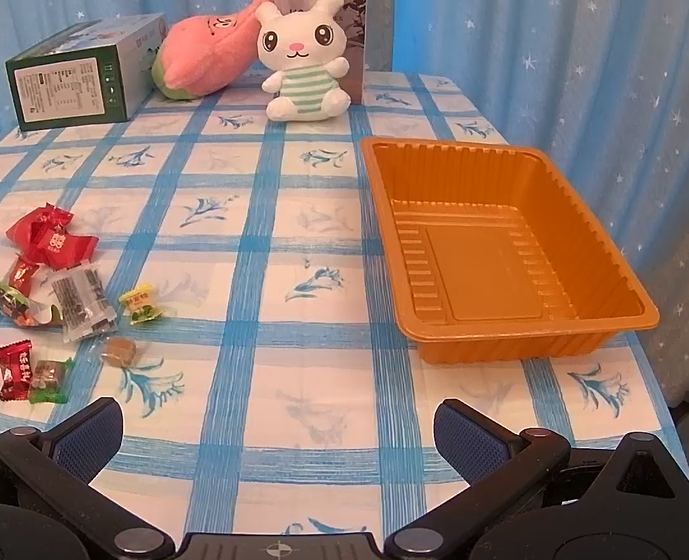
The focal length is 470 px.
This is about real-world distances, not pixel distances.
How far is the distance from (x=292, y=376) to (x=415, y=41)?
75.4 cm

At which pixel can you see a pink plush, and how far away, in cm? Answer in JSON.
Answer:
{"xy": [209, 51], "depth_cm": 64.0}

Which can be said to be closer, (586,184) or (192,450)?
(192,450)

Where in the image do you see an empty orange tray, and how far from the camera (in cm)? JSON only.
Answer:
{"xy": [592, 229], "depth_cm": 39.4}

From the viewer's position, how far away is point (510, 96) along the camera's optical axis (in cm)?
84.9

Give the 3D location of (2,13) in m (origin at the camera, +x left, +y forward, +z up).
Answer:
(0.876, 0.882, 0.728)

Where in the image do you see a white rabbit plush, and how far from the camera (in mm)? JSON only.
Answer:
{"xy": [304, 64], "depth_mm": 588}

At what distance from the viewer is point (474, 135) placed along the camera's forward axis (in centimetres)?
64.6

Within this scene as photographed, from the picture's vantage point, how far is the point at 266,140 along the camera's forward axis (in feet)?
1.947

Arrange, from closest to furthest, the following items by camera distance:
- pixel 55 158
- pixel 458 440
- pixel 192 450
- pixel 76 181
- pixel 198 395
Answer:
pixel 458 440
pixel 192 450
pixel 198 395
pixel 76 181
pixel 55 158

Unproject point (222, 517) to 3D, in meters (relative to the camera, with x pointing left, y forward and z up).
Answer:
(0.069, 0.253, -0.141)

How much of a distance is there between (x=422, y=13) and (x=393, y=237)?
26.04 inches

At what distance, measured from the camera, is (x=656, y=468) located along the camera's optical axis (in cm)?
7.0

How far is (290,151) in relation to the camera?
572 millimetres

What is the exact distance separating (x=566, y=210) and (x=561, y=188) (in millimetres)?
27

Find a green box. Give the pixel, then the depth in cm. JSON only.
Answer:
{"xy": [76, 82], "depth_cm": 58.2}

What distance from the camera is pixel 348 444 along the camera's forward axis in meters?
0.297

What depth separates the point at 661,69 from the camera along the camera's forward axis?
0.734m

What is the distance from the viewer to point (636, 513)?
59mm

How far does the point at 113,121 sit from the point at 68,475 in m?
0.694

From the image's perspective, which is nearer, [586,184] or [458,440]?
[458,440]
